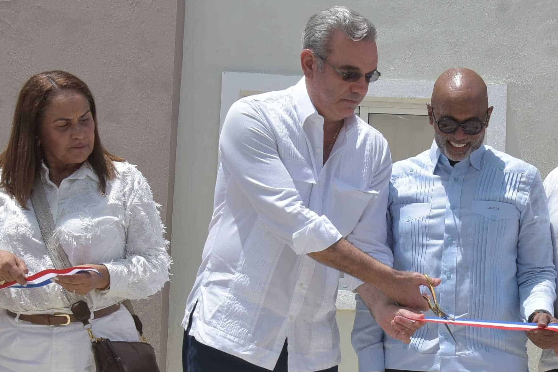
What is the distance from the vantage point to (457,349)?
4086mm

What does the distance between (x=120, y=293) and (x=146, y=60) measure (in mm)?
3757

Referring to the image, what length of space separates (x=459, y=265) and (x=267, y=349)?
2.59 feet

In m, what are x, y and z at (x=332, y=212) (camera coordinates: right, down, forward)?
(0.20, 0.10, 4.23)

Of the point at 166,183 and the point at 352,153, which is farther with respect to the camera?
the point at 166,183

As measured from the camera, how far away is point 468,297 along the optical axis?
13.7 ft

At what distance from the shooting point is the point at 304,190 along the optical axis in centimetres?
420

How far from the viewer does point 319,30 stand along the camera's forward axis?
164 inches

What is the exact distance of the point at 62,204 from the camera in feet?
14.3

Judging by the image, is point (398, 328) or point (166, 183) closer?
point (398, 328)

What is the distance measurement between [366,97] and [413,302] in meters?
4.04

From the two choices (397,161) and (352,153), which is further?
(397,161)

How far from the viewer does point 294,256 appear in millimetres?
4211

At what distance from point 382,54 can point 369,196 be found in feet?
12.5

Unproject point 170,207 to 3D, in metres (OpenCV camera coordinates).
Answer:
(-0.73, 0.15, 7.87)

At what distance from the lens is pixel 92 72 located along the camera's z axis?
7.88m

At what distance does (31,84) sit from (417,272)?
161cm

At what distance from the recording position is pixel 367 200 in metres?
4.28

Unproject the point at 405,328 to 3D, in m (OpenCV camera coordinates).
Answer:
(0.45, 0.51, 3.99)

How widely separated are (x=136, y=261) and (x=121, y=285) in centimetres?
12

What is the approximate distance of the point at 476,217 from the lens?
166 inches
